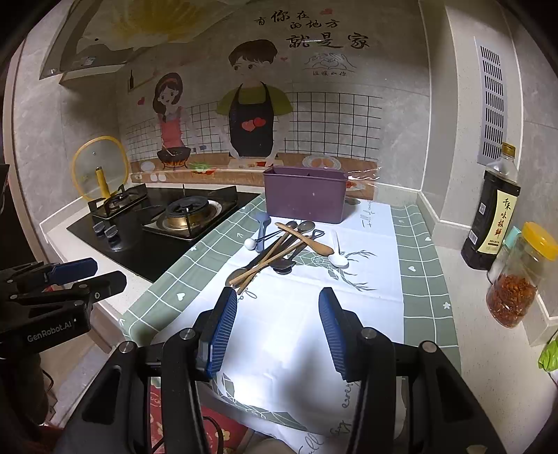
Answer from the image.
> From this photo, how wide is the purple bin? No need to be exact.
180 millimetres
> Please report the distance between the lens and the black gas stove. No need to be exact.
486 millimetres
